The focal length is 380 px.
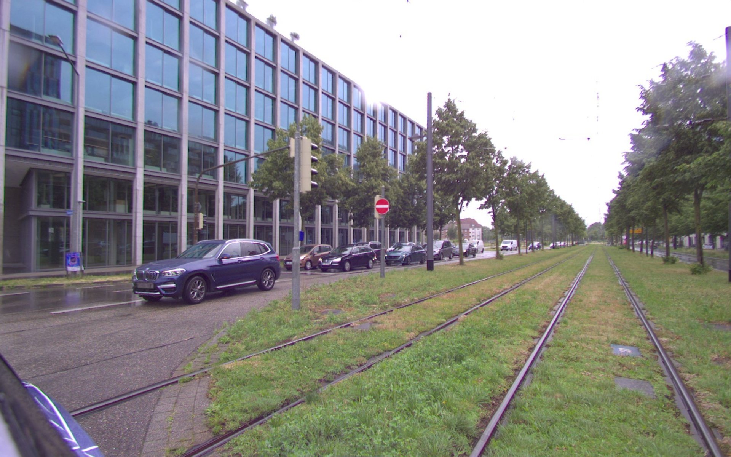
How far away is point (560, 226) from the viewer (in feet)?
237

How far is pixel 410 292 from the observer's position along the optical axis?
1177cm

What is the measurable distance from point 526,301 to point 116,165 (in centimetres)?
3012

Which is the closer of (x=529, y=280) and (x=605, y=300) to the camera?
(x=605, y=300)

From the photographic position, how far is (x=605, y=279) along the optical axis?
16.3m

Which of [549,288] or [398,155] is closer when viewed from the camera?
[549,288]

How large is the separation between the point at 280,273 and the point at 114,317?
17.3 ft

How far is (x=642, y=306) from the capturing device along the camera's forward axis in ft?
31.6

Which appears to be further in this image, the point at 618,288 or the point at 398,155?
the point at 398,155

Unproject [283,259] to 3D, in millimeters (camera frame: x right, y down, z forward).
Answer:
(-2662, 1097, 13211)

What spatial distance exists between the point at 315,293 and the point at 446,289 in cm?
448

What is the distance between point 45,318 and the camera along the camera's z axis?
8.44 meters

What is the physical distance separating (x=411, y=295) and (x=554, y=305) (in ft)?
11.6

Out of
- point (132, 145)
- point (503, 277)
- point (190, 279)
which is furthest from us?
point (132, 145)

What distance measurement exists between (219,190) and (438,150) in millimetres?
21709

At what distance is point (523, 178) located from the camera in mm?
40489

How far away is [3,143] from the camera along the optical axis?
75.1 ft

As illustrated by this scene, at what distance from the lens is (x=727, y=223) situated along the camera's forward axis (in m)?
44.6

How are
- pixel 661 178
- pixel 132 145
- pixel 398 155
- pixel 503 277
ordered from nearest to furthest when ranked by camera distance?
pixel 503 277, pixel 661 178, pixel 132 145, pixel 398 155

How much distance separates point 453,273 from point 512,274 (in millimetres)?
2974

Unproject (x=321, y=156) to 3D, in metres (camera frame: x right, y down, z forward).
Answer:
(-2.86, -5.19, 28.55)

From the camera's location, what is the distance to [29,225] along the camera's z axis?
27.7m

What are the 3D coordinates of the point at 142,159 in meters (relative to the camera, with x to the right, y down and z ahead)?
(-17.08, -5.16, 29.83)
